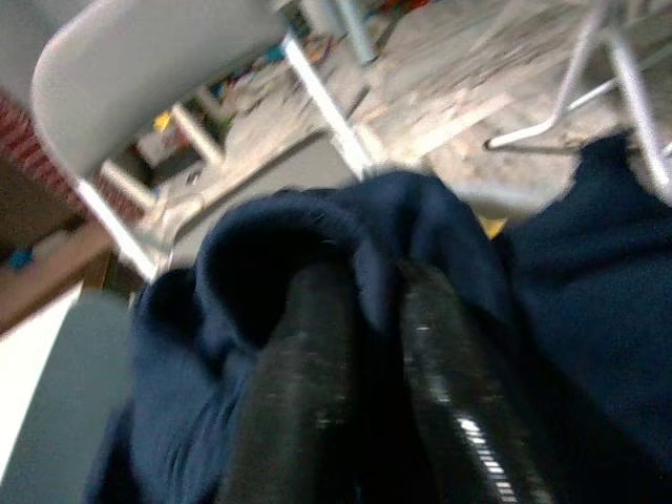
Find how much deeper the spot at <292, 48> is than the spot at <359, 234> in this image. (in mm) Return JSON.
Answer: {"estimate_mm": 580}
Length of the straight line joining the spot at <520, 288> and the spot at <348, 140>? (in mm) Return JSON.
Answer: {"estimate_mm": 630}
what is distance of the spot at <348, 140> to the camera
(in mm) Return JSON.
Answer: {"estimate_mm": 700}
For this image, determine the depth of the spot at <341, 179>. (in mm) Return JSON.
Answer: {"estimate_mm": 659}
In this picture, how far from the camera is the spot at <636, 377>? (in mm) Return JSON.
Answer: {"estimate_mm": 85}
Which is nearer to us in this shot, the spot at <520, 288> or the spot at <649, 124>? Return JSON.
Answer: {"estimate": "spot at <520, 288>"}
